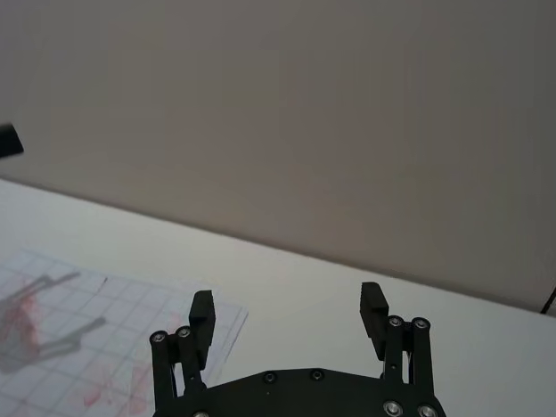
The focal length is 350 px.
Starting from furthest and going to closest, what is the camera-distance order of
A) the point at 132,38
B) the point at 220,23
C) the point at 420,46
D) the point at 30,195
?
the point at 30,195 > the point at 132,38 > the point at 220,23 > the point at 420,46

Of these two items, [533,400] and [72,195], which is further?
[72,195]

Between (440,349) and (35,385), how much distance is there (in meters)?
0.369

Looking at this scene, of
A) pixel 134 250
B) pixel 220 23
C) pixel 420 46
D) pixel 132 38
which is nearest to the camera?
pixel 420 46

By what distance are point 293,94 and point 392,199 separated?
0.491 feet

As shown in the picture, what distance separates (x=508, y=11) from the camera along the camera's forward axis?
0.256 m

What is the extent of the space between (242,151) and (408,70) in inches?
7.46

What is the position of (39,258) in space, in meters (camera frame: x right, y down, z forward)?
(-0.284, 0.060, 0.414)

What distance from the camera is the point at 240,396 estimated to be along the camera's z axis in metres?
0.104

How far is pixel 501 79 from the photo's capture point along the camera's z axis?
281 millimetres

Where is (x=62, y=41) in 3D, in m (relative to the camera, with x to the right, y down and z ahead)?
(-0.246, -0.191, 0.396)

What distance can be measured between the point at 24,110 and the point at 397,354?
547mm

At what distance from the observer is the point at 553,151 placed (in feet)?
0.972

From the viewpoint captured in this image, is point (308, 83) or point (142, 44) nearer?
point (308, 83)

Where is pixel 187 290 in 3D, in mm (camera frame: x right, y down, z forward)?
(-100, 90, 388)

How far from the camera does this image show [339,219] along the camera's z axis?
40.7 cm

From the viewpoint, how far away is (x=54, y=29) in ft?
1.283

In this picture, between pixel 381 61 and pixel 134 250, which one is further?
pixel 134 250

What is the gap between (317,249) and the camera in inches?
17.33

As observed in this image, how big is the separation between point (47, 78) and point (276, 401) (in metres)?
0.488

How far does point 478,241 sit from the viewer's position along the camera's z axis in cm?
36.5

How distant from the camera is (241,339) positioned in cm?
34.6

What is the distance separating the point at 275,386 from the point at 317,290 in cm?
29.3
